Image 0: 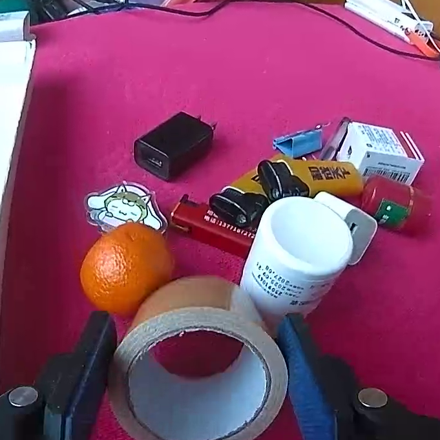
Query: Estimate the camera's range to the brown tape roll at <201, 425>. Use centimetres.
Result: Somewhere near 11.1 cm.
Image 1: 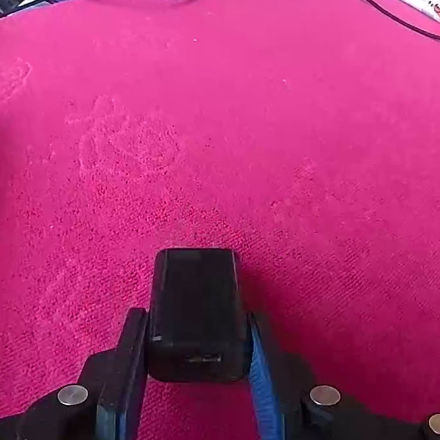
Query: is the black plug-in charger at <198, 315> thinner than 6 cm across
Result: Yes
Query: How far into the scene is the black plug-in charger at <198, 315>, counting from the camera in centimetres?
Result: 10.9 cm or so.
